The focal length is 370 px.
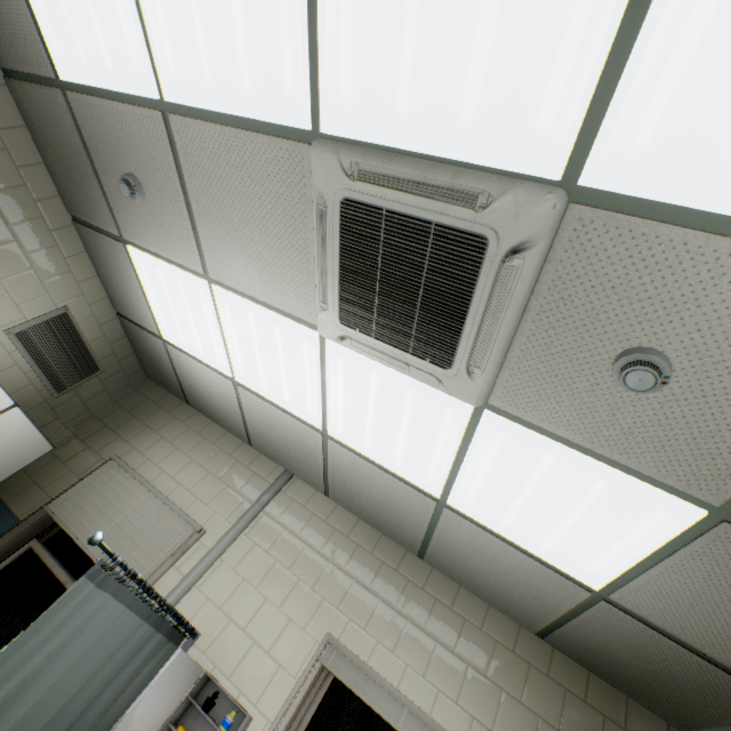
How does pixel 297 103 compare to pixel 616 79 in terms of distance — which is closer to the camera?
pixel 616 79

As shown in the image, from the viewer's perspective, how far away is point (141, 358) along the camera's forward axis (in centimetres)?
427

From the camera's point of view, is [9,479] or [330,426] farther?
[9,479]

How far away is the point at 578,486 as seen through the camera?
1.77m

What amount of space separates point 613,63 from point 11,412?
419 centimetres

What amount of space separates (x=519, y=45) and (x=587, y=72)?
21 centimetres

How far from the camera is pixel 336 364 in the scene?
229cm

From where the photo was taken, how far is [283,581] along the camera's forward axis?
2.98m

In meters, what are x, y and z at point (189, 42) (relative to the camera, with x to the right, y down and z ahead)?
(-0.78, -1.42, 1.61)

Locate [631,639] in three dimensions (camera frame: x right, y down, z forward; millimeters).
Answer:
(1587, 1634, 2184)

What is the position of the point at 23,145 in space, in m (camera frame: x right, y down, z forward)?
(-2.63, -1.69, 2.81)

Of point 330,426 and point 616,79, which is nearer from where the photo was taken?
point 616,79

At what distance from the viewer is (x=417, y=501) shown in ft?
8.73

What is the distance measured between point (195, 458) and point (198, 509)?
0.58 m

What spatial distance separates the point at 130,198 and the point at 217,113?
41.9 inches

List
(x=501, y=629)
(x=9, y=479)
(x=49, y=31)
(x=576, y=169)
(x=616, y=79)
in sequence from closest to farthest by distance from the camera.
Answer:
1. (x=616, y=79)
2. (x=576, y=169)
3. (x=49, y=31)
4. (x=501, y=629)
5. (x=9, y=479)

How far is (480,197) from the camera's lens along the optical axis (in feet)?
4.08

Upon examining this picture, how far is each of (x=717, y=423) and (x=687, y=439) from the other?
118mm

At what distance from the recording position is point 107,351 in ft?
13.2

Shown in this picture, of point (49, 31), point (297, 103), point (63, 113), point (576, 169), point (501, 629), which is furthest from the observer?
point (501, 629)

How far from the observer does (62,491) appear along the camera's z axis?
11.3 feet

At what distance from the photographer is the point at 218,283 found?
100 inches

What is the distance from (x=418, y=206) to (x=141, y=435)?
3.92m
